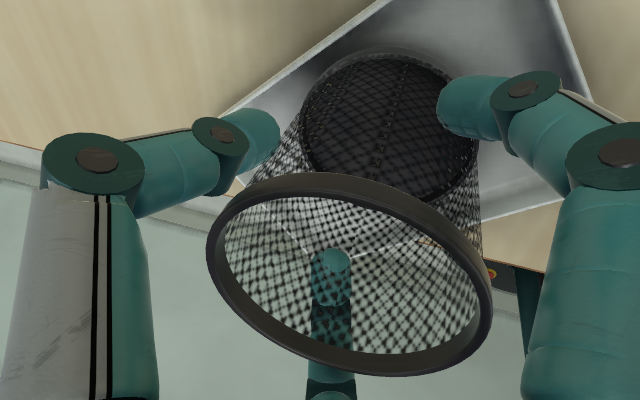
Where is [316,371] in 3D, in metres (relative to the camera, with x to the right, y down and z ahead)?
(-0.001, 0.065, 0.141)

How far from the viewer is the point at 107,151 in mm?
78

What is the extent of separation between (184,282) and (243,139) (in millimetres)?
1442

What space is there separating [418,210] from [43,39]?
9.17 inches

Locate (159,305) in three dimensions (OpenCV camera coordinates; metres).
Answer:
(-0.583, 0.383, 1.343)

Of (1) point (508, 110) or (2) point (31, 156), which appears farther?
(2) point (31, 156)

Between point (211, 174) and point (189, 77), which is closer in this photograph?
point (211, 174)

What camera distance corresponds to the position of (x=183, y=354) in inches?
47.90

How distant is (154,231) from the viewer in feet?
5.255

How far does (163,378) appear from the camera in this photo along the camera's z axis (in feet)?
3.800

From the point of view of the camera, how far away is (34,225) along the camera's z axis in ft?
0.212

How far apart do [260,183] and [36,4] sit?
192 mm

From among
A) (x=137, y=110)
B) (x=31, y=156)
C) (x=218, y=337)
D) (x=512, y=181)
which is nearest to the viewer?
(x=512, y=181)

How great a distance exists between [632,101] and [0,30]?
314 millimetres

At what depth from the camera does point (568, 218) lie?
67 millimetres

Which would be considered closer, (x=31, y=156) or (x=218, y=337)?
(x=218, y=337)

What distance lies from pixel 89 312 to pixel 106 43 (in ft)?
0.618

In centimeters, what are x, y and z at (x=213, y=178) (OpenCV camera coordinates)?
(-2.9, -0.6, 9.9)

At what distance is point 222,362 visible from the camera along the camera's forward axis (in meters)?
1.204

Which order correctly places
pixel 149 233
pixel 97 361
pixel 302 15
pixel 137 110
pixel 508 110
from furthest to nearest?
1. pixel 149 233
2. pixel 137 110
3. pixel 302 15
4. pixel 508 110
5. pixel 97 361

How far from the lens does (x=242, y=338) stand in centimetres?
126.7

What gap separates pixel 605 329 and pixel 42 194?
0.308 feet

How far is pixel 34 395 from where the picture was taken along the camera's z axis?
47 millimetres
